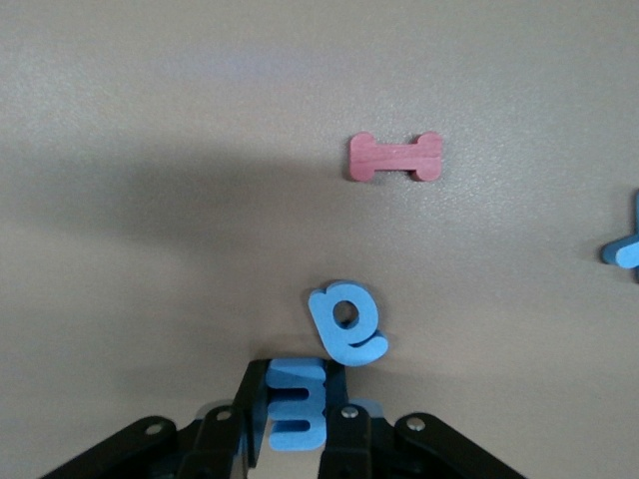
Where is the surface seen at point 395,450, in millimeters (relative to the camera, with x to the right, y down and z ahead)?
(21, 58, 106)

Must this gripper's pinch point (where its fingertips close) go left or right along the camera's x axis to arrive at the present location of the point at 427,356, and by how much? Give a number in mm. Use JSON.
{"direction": "right", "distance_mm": 53}

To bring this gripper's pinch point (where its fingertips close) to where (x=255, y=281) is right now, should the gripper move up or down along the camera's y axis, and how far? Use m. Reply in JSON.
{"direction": "up", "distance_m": 0.044}

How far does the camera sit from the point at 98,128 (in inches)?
5.56

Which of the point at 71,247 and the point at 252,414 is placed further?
the point at 71,247

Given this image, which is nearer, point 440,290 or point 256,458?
point 256,458

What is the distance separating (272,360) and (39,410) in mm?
100

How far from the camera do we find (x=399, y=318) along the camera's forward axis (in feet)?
0.499

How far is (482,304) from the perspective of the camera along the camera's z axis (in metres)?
0.151

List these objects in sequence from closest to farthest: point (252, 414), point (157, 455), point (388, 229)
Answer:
1. point (157, 455)
2. point (252, 414)
3. point (388, 229)

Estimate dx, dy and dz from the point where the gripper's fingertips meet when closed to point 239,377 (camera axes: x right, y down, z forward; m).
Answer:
(-0.023, -0.004, -0.007)

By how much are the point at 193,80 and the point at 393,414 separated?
152mm

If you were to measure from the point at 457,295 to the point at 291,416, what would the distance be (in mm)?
81

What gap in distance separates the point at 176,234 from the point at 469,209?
0.112m

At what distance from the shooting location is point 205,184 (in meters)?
0.144

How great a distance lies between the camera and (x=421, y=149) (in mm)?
135

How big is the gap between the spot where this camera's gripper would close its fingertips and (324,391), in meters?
0.019

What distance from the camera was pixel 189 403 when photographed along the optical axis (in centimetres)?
15.8

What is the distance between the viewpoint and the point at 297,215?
0.478 feet

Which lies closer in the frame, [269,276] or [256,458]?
[256,458]

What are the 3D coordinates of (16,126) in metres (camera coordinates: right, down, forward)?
(-0.113, -0.042, 0.141)

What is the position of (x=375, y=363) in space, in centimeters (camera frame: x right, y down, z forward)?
(2.2, 4.9, 15.5)

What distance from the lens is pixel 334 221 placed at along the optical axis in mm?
146

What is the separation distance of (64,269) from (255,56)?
11.0 cm

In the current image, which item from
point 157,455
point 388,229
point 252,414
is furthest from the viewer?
point 388,229

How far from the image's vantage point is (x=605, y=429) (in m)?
0.159

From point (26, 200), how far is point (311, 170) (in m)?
0.109
